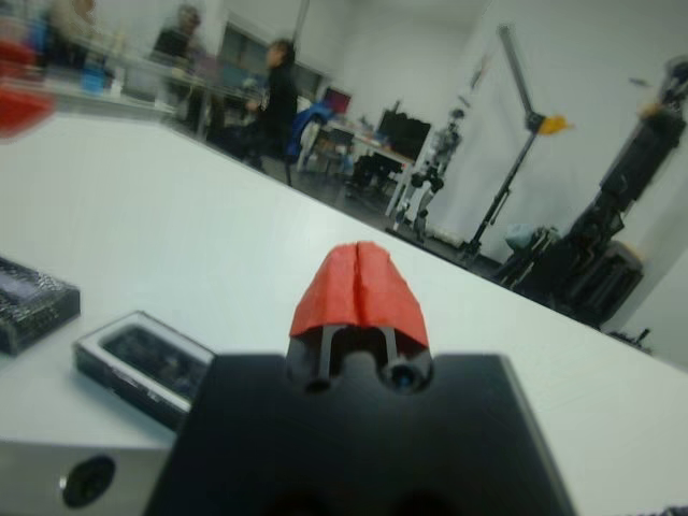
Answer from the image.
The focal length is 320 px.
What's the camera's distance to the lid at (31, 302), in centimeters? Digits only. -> 20.3
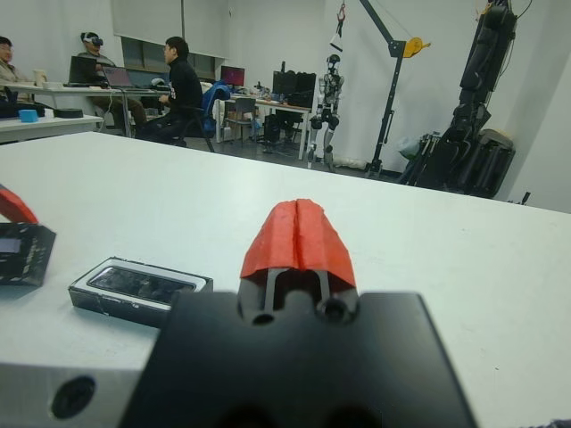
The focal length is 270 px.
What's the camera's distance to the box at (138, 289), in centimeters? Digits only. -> 22.5
